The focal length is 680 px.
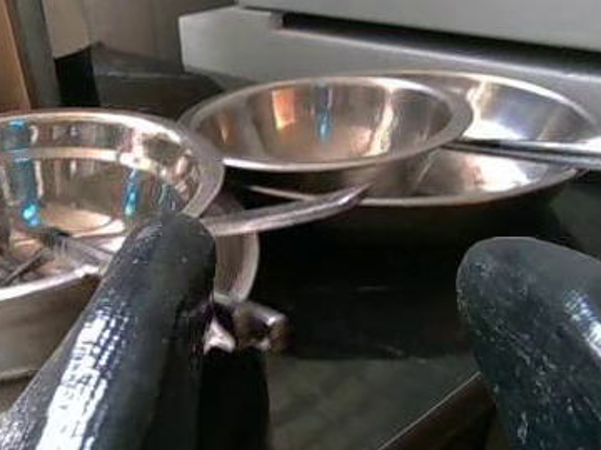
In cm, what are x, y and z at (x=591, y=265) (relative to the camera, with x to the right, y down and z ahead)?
(3.4, 0.5, 8.2)

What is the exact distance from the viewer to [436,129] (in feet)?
0.94

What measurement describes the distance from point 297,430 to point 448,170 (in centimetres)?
15.0

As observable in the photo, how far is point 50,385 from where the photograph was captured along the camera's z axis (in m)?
0.06

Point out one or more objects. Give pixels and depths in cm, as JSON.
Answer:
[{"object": "fork handle", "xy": [284, 212], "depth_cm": 17.2}]

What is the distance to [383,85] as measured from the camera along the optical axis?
1.037ft

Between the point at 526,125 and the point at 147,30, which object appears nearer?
the point at 526,125

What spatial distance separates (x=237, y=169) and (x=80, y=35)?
32.6 cm

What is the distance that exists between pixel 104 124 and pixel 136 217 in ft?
0.14

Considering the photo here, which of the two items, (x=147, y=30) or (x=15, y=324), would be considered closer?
(x=15, y=324)

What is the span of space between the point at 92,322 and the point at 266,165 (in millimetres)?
173

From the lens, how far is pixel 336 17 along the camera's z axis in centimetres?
50.5

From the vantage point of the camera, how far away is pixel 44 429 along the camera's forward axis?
0.190 ft

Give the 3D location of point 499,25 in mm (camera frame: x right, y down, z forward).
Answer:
(117, -118, 405)

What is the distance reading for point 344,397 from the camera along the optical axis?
19.7 cm

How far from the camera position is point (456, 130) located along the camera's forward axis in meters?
0.26

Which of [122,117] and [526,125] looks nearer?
[122,117]

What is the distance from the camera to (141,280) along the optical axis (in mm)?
75
